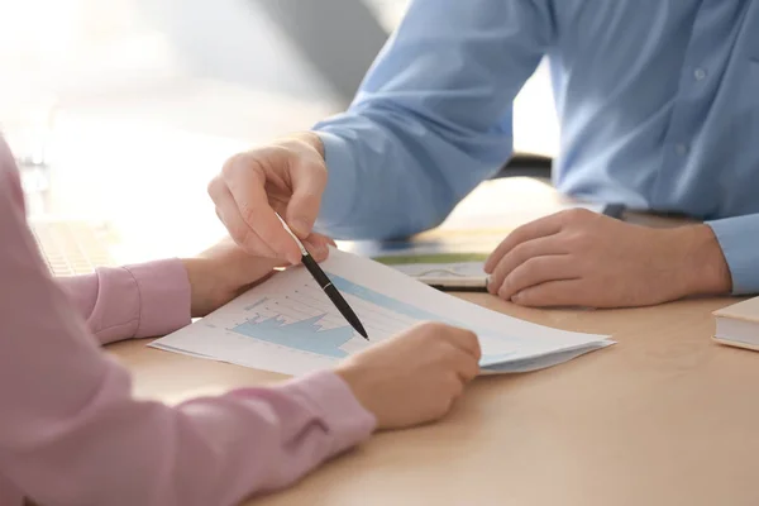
depth order the white paper document at x=382, y=310 vs pixel x=419, y=39 - farther: pixel x=419, y=39
pixel x=111, y=416 vs pixel x=276, y=189 farther: pixel x=276, y=189
the black pen distance from viewpoint (mm): 1171
pixel x=438, y=353 z-depth (mm): 1025
estimated 3D distance, pixel x=419, y=39 to the white paper document at x=382, y=310 (mm): 442
